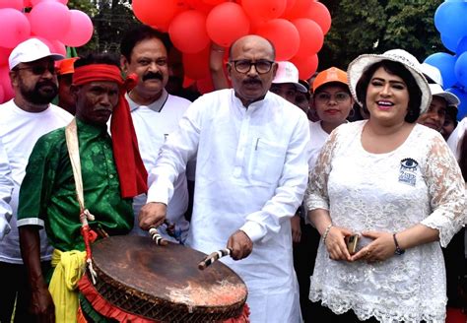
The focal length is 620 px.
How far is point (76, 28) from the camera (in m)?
5.188
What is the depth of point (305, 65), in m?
4.867
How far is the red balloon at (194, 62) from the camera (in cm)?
439.1
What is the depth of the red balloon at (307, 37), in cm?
462.1
